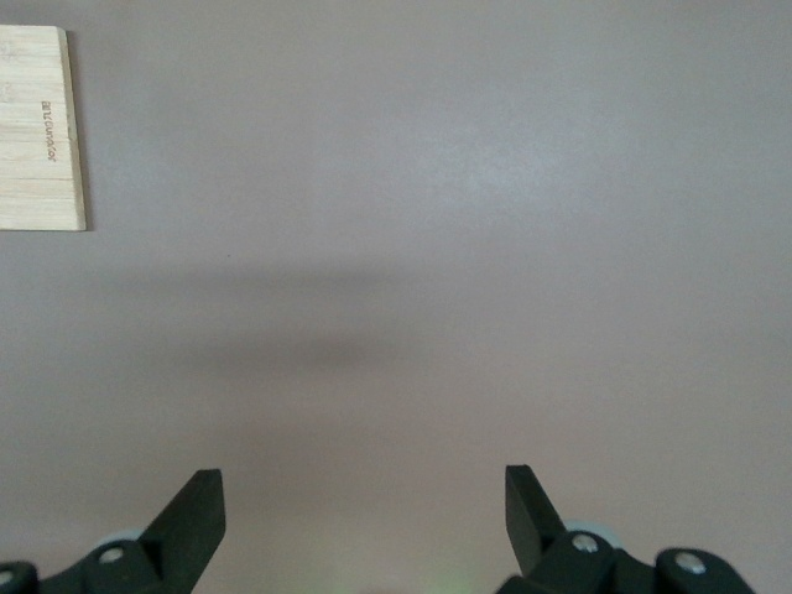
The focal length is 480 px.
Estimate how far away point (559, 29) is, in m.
0.556
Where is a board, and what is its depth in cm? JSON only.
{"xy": [37, 136], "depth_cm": 57.7}
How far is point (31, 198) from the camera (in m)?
0.591
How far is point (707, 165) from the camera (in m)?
0.580
